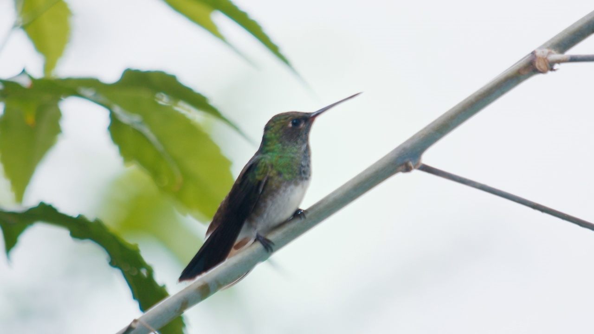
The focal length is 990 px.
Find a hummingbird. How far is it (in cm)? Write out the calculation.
Location: (262, 190)
Opposite edges: (188, 280), (358, 93)
Size in the image = sqrt((358 - 188)^2 + (280 - 93)^2) = 253 px
Real size: about 10.1 cm
Distance = focal length * real size / size in the image = 990 * 10.1 / 253 = 39.5 cm
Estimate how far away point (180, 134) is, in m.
0.30
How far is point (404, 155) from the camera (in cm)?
27.1
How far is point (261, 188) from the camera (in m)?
0.40
